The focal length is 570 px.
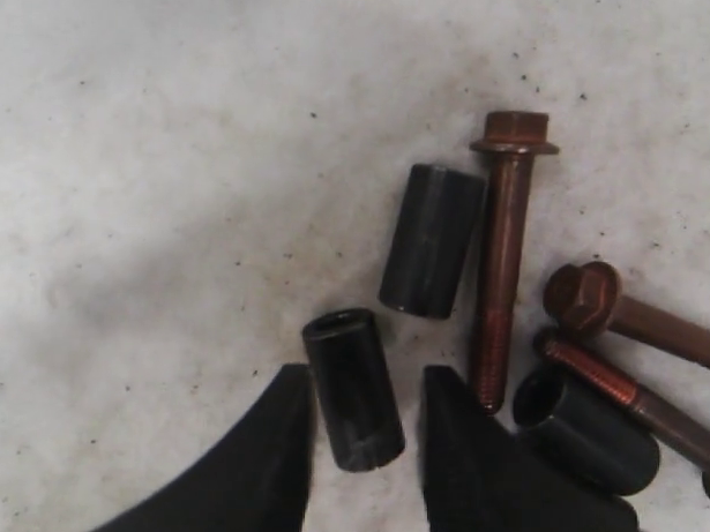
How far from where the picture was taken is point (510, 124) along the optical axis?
0.416ft

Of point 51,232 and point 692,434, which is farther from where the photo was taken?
point 692,434

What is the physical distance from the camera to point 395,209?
0.14 m

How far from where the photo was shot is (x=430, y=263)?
127 millimetres

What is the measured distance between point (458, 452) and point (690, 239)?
4.17 inches

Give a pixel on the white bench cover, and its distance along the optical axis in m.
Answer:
[161,165], 0.130 m

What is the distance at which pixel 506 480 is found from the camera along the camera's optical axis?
0.07 meters

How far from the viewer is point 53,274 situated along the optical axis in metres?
0.13

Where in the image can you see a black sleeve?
(353,390)

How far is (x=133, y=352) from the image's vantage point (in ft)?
0.44

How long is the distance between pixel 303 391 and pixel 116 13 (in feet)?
0.30

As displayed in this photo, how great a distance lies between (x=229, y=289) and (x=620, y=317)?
95 mm

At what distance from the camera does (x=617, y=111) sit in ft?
0.47

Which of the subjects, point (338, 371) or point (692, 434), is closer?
point (338, 371)

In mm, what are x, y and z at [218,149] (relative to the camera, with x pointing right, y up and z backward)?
(-31, 27, -131)

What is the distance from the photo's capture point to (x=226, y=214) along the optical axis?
0.438 ft

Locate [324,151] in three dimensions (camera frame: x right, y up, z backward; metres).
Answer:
(-0.007, 0.027, -0.135)

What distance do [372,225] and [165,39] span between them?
63 millimetres
